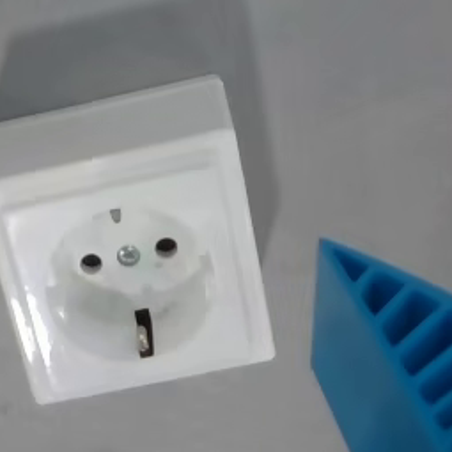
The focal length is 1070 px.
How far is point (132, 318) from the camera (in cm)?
26.7
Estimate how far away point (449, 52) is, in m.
0.277
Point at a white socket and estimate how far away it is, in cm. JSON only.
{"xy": [114, 206], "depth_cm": 24.4}
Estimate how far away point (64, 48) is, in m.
0.278
